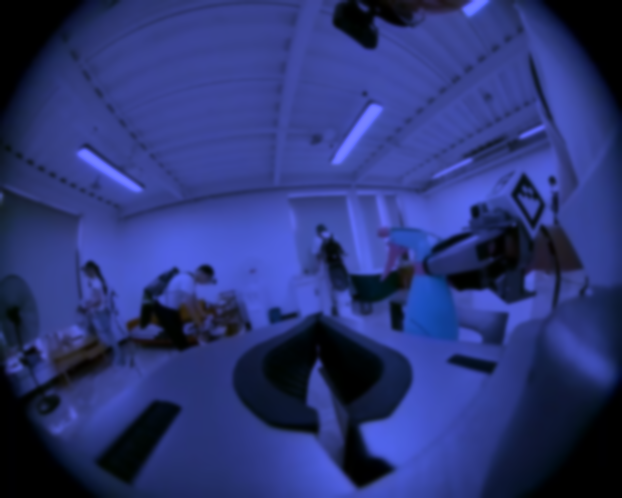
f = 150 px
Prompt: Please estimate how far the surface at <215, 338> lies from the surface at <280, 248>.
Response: 1.81 meters

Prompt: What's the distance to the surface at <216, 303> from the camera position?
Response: 1.95 meters

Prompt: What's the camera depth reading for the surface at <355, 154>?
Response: 2.32 meters

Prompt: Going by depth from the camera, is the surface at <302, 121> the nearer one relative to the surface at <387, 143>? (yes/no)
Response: yes

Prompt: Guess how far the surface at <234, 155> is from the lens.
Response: 1.79 meters

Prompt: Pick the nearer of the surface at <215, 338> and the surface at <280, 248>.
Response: the surface at <215, 338>

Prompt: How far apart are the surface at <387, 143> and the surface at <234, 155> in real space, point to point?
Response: 2.27 meters

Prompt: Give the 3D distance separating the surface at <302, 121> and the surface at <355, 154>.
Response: 1.24 meters

